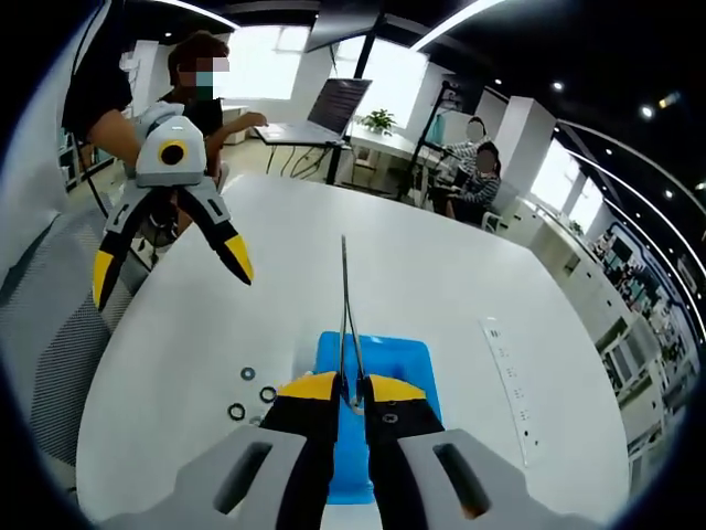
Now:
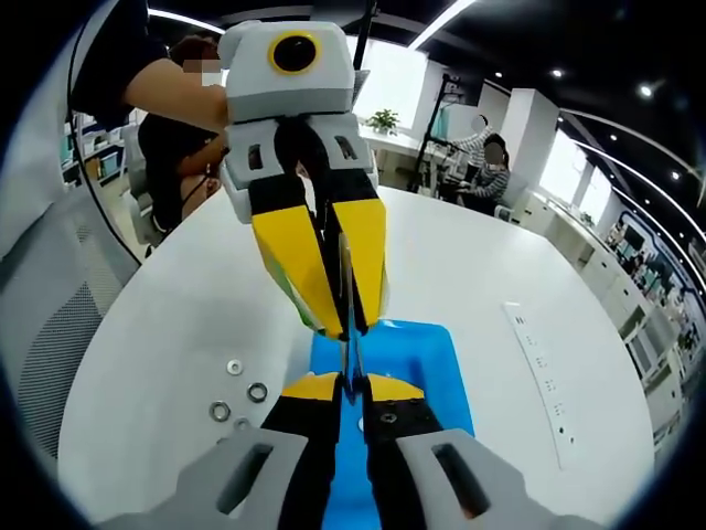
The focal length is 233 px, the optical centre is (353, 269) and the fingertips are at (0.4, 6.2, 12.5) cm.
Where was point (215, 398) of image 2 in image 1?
[231, 400]
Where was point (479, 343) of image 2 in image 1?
[453, 355]
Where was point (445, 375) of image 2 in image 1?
[421, 384]
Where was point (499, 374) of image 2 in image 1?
[470, 382]
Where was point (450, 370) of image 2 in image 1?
[426, 379]
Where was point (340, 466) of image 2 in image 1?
[338, 466]
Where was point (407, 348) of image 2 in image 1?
[391, 359]
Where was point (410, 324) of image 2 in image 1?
[393, 340]
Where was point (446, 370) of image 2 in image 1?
[423, 379]
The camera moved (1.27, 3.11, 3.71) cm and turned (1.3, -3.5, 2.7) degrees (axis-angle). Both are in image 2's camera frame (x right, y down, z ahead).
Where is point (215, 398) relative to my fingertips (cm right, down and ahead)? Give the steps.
Match in image 1: (231, 400)
Lens distortion: too large to triangulate
Depth ≈ 15.2 cm
Right of the camera ≈ -11.9 cm
Down from the camera ≈ 11.0 cm
From the fingertips = (right, down, depth) - fingertips = (-11.9, 11.0, 15.2) - (0.4, 6.2, 12.5) = (-12.3, 4.8, 2.7) cm
Is that point where the fingertips would close? no
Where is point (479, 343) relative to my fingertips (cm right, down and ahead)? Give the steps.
Match in image 1: (453, 355)
Lens distortion: large, but it has little effect on this depth
Without the rotation = (453, 355) rotated by (-1.3, 3.5, -2.7) degrees = (476, 358)
Parallax in y = 358 - 343 = 15 px
Pixels from centre = 358 - 269 = 89 px
Depth = (focal length · move down - pixels from centre · move ahead) / parallax = (233 · 3.11 - 89 · 3.71) / 15 = (724.63 - 330.19) / 15 = 394.44 / 15 = 26.3 cm
Right of the camera ≈ 16.4 cm
Down from the camera ≈ 9.7 cm
From the fingertips = (right, down, depth) - fingertips = (16.4, 9.7, 26.3) - (0.4, 6.2, 12.5) = (16.0, 3.5, 13.8) cm
Is that point where the fingertips would close? no
